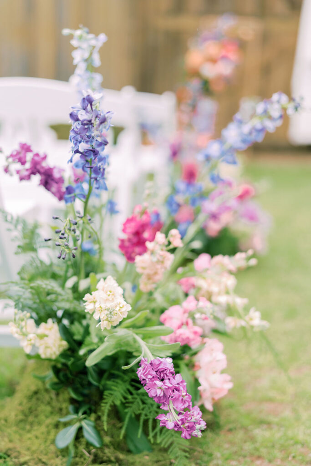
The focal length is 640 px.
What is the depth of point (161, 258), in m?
1.06
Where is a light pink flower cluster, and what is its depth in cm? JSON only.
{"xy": [216, 275], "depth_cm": 115.7}
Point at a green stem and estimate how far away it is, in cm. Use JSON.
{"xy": [82, 231], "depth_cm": 102.6}
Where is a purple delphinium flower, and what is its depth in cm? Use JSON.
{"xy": [89, 143], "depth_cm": 94.8}
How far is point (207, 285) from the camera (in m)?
1.15
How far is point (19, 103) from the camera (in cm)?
152.0
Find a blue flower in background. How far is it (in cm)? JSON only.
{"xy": [249, 129], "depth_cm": 122.8}
